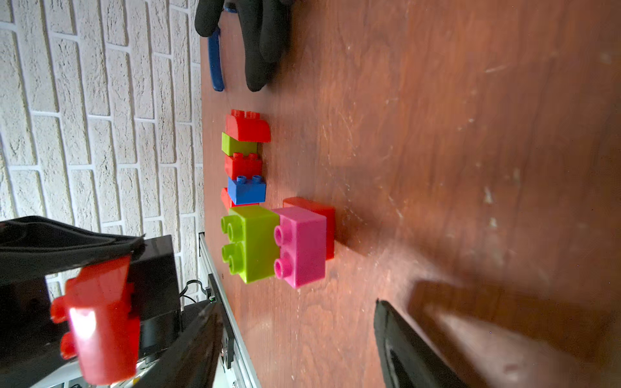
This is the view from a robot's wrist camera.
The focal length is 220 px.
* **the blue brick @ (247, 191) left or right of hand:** left
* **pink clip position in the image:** not visible
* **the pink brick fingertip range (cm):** 2.8
